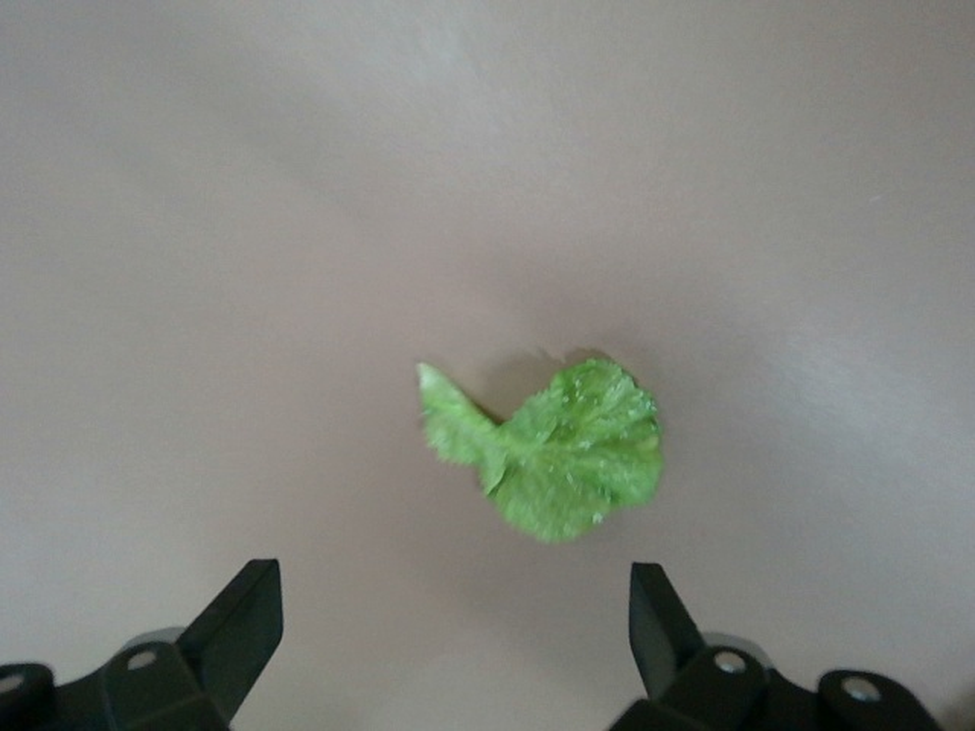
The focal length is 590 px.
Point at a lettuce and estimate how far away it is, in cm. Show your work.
Pixel: (556, 450)
Opposite edges: (438, 453), (661, 447)
Apparent size = sqrt((661 - 438)^2 + (453 - 447)^2) = 223 px
Real size: about 14.5 cm
Depth = focal length * real size / apparent size = 590 * 14.5 / 223 = 38.4 cm
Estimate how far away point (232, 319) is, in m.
0.39
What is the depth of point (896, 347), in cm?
35.3
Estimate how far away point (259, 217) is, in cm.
36.4
